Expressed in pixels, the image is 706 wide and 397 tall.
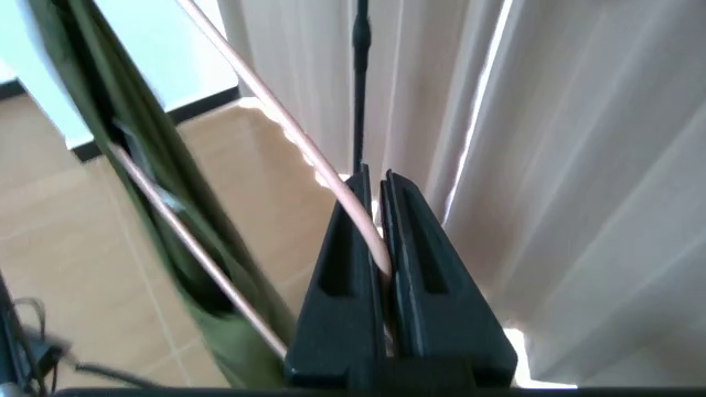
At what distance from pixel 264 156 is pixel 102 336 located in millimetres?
859

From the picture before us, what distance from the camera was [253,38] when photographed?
1234mm

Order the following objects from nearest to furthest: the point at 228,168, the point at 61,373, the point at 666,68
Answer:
1. the point at 666,68
2. the point at 61,373
3. the point at 228,168

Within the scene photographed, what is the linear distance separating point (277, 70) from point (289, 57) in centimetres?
13.7

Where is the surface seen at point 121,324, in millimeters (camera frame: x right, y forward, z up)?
(-724, 1110, -389)

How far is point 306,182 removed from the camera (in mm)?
1436

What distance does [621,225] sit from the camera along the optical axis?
22.79 inches

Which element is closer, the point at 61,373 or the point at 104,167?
the point at 61,373

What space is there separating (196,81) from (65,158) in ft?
2.244

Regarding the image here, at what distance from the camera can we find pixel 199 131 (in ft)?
5.505

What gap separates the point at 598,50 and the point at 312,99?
85.6 cm

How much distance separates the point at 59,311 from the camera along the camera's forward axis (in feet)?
3.780

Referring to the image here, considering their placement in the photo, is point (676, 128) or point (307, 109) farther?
point (307, 109)

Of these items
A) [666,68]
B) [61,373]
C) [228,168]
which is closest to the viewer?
[666,68]

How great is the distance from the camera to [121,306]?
1148 millimetres

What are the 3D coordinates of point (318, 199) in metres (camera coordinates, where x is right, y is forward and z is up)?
(-0.129, 1.381, 0.007)

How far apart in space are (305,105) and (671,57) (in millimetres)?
1000

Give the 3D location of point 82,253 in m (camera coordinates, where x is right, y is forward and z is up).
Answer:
(-0.985, 1.285, -0.190)

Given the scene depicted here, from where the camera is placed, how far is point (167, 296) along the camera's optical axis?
1161 millimetres

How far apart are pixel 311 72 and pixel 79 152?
1.216m

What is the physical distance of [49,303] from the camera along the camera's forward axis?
3.844 feet

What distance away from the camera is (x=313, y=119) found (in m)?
1.254

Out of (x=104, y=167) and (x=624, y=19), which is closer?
(x=624, y=19)
